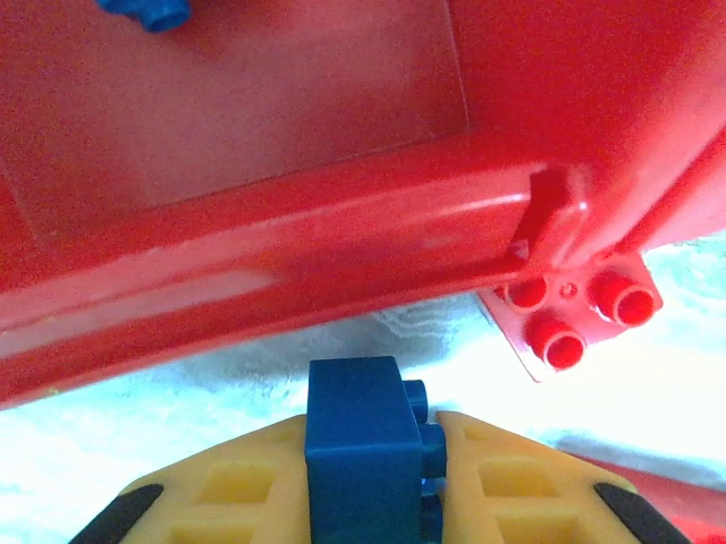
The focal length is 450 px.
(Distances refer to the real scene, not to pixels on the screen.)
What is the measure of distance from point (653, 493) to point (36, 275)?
14.4cm

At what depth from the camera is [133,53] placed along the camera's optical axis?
8.9 cm

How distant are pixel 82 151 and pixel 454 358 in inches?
3.81

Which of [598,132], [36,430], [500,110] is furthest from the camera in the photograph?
[36,430]

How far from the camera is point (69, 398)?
0.360ft

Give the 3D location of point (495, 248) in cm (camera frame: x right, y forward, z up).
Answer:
(1.9, 6.6, 0.4)

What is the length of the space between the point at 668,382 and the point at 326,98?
0.377 feet

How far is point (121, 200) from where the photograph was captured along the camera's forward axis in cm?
9.6

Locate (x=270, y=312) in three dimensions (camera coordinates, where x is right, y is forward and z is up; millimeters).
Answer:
(-15, 70, -6)

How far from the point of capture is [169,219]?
0.077 meters

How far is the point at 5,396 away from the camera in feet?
0.235

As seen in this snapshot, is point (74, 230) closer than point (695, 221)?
No

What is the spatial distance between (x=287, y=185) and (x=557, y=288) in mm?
56

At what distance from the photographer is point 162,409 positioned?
11.2 centimetres

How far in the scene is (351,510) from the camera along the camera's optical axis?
0.072 meters

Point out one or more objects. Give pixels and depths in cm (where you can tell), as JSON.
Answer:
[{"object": "tray wall", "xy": [295, 244], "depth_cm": 5.8}, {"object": "blue lego", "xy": [148, 11]}, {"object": "red lego", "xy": [573, 313], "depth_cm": 9.1}]

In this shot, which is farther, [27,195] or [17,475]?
[17,475]

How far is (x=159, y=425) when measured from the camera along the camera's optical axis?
0.372ft
